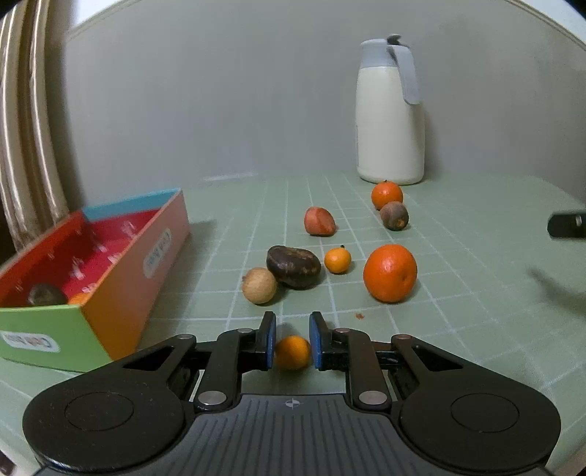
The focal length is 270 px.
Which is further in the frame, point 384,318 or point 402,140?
point 402,140

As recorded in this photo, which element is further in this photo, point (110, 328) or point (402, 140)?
point (402, 140)

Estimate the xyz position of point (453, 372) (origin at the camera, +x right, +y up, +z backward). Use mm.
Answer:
(47, -35, -65)

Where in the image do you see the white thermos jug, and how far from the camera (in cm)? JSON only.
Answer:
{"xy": [390, 121], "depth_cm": 38.7}

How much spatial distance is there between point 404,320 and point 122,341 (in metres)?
0.18

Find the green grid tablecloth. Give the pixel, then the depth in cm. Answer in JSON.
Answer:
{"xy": [458, 293], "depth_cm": 18.0}

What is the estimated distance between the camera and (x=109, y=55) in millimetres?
425

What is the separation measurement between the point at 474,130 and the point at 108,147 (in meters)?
0.89

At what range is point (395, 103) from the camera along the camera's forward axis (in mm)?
369

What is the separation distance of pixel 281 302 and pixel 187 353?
0.12 metres

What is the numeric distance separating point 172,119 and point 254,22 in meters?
0.28

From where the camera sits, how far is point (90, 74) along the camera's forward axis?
44.2 centimetres

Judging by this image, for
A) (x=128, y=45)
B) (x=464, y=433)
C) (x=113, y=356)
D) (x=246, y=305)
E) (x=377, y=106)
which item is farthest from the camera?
(x=128, y=45)

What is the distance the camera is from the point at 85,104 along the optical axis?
479 mm

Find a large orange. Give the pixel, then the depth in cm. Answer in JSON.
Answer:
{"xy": [390, 273], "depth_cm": 16.9}

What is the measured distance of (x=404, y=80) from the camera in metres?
0.32

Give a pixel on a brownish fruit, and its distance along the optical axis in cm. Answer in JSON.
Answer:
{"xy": [394, 215], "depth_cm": 27.5}

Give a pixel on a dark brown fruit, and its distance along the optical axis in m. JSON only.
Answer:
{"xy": [293, 267], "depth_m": 0.198}

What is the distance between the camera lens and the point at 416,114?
0.38 meters

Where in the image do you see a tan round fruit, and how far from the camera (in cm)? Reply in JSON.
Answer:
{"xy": [259, 285], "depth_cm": 18.7}

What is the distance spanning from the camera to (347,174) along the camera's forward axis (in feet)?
1.75

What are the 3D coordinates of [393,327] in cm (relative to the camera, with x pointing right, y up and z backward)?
(6.5, -4.8, -16.2)

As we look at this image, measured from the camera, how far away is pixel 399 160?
416 millimetres
